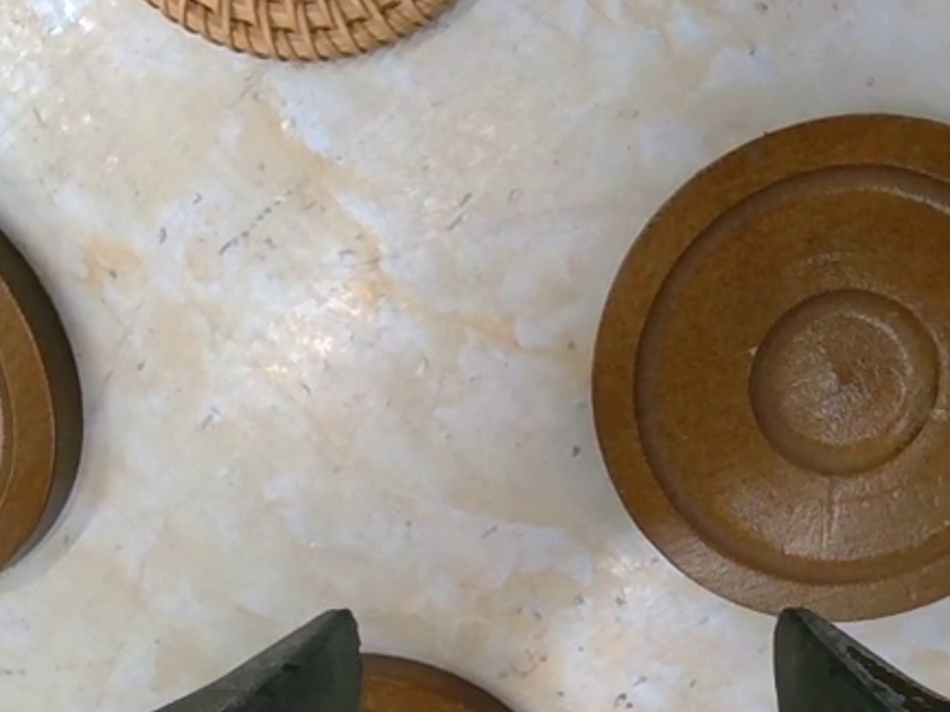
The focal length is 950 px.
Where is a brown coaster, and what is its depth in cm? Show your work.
Position in the image: (859, 336)
Edge pixels: (851, 117), (851, 618)
Size in pixels = 618 − 117 = 501 px
True size ≈ 10.8 cm
Depth = focal length × true size ÷ size in pixels = 950 × 10.8 ÷ 501 = 20.5 cm
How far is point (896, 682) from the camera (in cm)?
11.0
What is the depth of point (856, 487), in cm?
21.2
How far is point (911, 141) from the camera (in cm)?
18.6
